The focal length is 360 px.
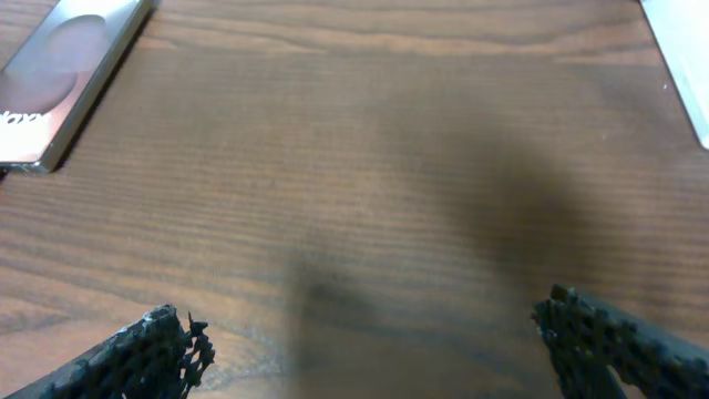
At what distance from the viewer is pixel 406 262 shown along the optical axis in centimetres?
15.7

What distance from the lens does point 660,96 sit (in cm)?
19.0

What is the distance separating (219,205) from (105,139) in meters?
0.091

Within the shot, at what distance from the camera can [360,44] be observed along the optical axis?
22.9 centimetres

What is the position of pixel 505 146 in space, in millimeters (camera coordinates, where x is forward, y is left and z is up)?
(182, -78, 26)

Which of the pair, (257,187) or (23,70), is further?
(23,70)

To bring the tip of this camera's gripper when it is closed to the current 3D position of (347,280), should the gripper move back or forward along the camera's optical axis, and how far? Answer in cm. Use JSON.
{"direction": "forward", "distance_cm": 6.0}

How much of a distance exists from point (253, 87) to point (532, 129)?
16.0 cm

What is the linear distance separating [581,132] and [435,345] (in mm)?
131

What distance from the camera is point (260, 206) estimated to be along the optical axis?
0.176 m

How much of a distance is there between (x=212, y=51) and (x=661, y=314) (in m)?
0.276

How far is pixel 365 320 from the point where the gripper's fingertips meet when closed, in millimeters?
54

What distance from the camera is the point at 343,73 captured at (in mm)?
217

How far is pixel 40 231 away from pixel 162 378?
149mm

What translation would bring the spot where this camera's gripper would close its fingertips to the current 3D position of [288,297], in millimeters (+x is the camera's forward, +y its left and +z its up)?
(58, 26, -8)

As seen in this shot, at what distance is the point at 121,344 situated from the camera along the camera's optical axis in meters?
0.073

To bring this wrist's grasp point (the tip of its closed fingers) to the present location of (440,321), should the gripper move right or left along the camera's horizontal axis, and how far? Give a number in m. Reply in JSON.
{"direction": "right", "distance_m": 0.036}

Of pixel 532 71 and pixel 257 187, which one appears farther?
pixel 532 71

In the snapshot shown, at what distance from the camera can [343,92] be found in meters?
0.209

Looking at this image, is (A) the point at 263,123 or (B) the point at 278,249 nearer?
(B) the point at 278,249

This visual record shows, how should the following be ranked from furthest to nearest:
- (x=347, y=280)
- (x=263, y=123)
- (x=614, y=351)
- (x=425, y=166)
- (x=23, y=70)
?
(x=23, y=70) > (x=263, y=123) > (x=425, y=166) > (x=347, y=280) > (x=614, y=351)

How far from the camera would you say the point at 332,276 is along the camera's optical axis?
15.6cm

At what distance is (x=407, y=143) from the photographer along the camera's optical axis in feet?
0.615

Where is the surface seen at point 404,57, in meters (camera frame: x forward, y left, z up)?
(0.220, -0.033, 0.086)

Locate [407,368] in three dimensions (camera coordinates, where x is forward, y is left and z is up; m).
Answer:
(0.136, -0.021, -0.065)

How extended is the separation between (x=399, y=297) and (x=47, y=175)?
202 mm

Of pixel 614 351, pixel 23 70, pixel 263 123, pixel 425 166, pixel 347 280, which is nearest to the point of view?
pixel 614 351
